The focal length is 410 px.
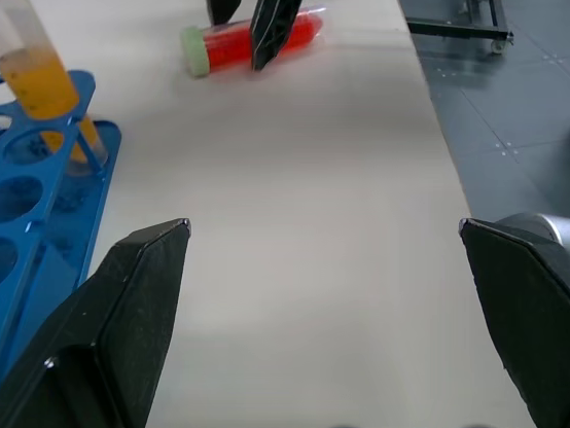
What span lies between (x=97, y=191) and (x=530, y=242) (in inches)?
8.70

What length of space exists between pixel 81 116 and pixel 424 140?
0.201 meters

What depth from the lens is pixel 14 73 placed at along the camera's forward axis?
19.6 cm

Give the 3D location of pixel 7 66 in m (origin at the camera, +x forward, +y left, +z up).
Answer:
(0.193, 0.131, 0.070)

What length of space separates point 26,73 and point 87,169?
0.058 meters

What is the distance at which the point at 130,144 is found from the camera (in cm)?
27.1

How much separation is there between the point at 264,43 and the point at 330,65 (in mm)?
60

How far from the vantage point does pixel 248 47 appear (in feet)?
0.998

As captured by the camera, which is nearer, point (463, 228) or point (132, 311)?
point (132, 311)

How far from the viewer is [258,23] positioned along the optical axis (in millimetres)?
279

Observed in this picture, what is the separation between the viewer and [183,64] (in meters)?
0.331

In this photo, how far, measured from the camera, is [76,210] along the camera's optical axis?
0.223 metres

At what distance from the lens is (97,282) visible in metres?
0.068

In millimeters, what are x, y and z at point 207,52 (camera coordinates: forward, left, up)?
(296, 56, 117)

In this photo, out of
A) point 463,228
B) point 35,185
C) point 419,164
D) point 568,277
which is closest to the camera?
point 568,277

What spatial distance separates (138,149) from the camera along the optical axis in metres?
0.267

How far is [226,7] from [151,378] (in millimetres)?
317

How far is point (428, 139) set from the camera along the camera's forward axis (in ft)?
0.851

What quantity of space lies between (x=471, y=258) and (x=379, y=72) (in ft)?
0.814

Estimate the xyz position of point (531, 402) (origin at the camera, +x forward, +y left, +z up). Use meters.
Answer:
(0.073, -0.045, -0.035)

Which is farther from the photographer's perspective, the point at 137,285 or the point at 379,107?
the point at 379,107

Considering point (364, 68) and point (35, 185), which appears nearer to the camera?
point (35, 185)

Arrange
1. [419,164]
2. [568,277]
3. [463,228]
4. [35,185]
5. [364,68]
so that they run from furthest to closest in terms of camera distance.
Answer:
[364,68] → [419,164] → [35,185] → [463,228] → [568,277]
